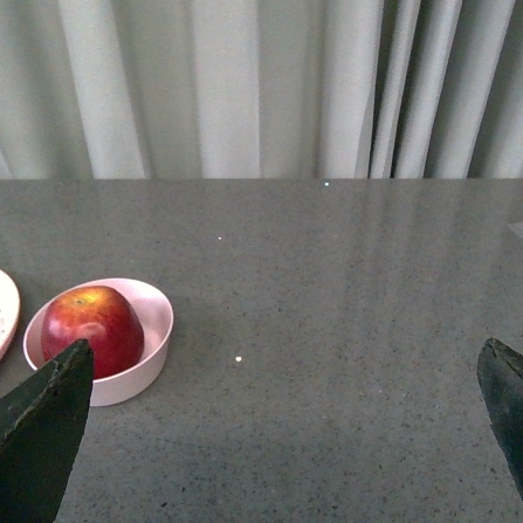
tool tip to the apple ... 282 mm
sideways move to the bowl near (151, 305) ... 96 mm left
TCP approach distance the bowl ... 263 mm
